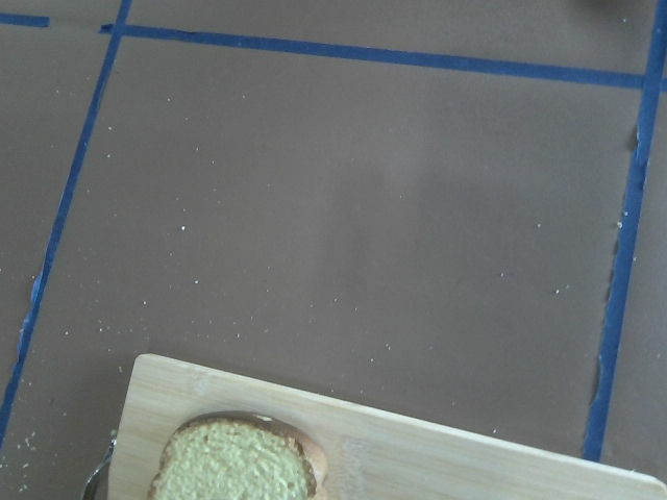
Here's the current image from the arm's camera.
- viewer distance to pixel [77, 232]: 38.6 centimeters
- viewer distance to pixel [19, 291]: 39.0 centimeters
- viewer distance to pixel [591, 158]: 30.9 centimeters
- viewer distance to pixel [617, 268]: 29.7 centimeters
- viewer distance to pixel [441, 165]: 33.0 centimeters
